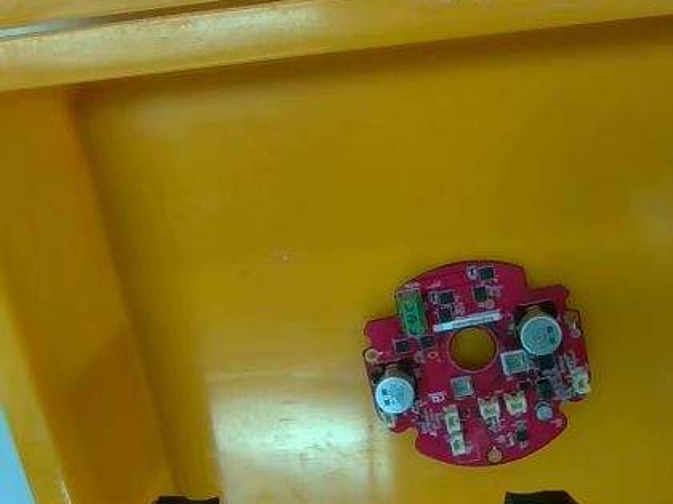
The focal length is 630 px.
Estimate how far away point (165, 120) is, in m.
0.25
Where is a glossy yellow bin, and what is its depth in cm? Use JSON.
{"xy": [359, 16], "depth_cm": 17.1}
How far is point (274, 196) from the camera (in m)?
0.25
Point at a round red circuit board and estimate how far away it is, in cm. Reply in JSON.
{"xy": [473, 360], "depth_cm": 26.8}
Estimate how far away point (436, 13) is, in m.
0.17
